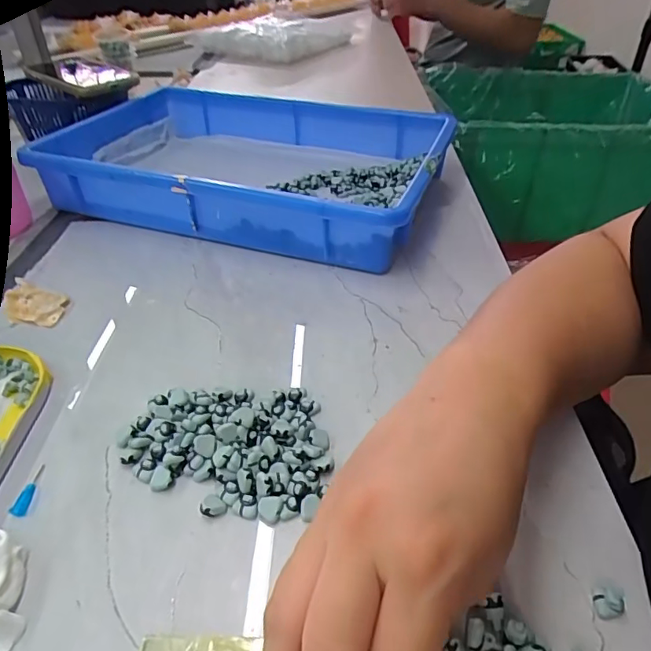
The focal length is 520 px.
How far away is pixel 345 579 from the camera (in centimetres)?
15.9

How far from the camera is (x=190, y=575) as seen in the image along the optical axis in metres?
0.233

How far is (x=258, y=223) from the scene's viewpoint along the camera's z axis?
0.425 meters

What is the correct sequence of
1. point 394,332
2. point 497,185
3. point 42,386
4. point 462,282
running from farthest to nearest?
point 497,185
point 462,282
point 394,332
point 42,386

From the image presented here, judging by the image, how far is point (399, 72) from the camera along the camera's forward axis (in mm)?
1002

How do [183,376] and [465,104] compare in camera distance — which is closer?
[183,376]

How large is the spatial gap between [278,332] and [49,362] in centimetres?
15.3

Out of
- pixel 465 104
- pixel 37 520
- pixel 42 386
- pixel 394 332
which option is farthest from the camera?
pixel 465 104

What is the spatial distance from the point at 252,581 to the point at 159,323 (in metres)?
0.202

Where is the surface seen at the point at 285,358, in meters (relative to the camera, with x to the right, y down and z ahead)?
(-0.027, 0.022, 0.342)

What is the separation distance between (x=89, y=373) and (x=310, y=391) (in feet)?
0.472

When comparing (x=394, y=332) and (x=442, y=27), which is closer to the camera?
(x=394, y=332)

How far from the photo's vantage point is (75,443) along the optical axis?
29.0 centimetres

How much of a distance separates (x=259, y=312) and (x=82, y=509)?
0.175 meters

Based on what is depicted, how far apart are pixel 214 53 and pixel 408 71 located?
1.337ft

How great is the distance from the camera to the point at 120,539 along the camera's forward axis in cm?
24.6

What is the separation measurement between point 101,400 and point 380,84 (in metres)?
0.887

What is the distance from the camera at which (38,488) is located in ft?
0.877

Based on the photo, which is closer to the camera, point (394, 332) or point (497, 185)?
point (394, 332)

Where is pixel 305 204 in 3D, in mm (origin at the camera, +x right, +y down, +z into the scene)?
(-15, -91, 387)

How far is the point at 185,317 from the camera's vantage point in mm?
379

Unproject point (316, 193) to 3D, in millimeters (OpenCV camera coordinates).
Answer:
(-9, -138, 537)

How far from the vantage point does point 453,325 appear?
37.0 centimetres
